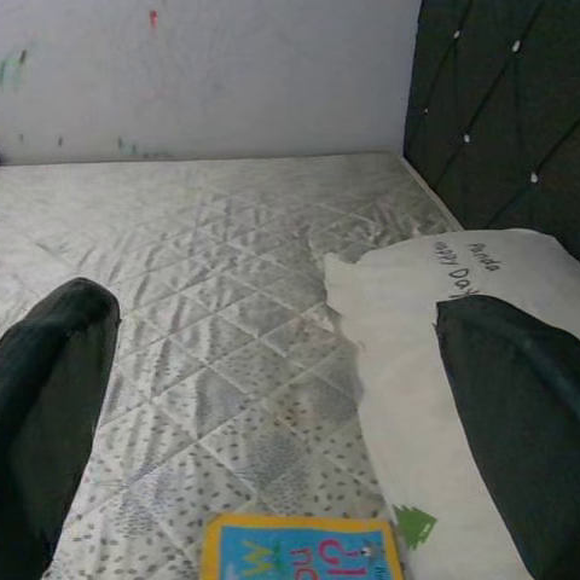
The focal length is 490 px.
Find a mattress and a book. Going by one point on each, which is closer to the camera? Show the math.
Mattress: pixel (228, 416), depth ≈ 63.3 cm
Book: pixel (244, 546), depth ≈ 48.6 cm
Depths: 48.6 < 63.3
Answer: book
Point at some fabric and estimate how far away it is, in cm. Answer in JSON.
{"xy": [384, 295], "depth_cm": 63.9}
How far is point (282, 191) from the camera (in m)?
1.26
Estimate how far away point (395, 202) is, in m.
1.18
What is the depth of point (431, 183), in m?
1.22
